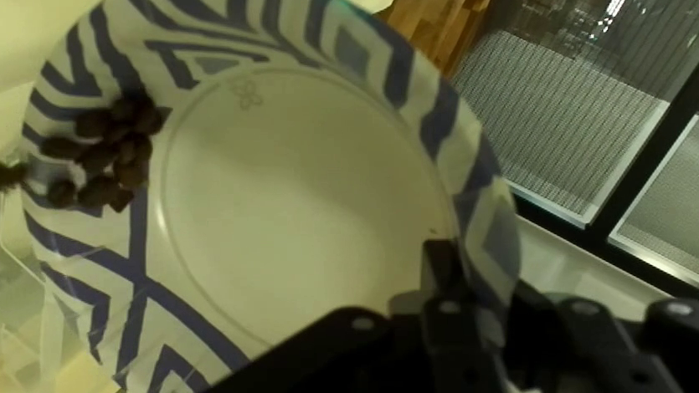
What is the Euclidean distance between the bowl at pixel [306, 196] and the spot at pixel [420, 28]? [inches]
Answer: ~26.3 inches
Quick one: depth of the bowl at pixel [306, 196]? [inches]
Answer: ~7.4 inches
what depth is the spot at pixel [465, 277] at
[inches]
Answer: ~5.6 inches
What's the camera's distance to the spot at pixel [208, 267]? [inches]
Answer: ~8.1 inches
